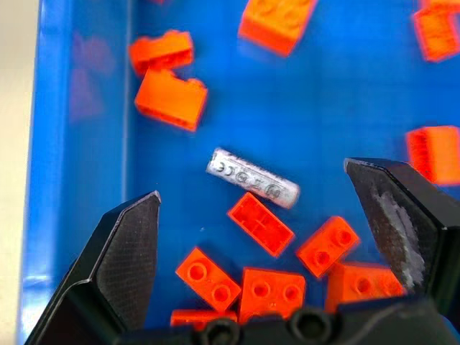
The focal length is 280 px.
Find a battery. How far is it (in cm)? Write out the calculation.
Location: (252, 178)
Opposite edges: (211, 159), (297, 198)
Span in pixels = √((297 − 211)² + (198 − 159)²) = 94 px
Physical span ≈ 4.8 cm
Depth = focal length × physical span ÷ span in pixels = 280 × 4.8 ÷ 94 = 14.3 cm
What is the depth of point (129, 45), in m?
0.15
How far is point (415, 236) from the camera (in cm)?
6.7
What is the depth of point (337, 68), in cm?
16.8
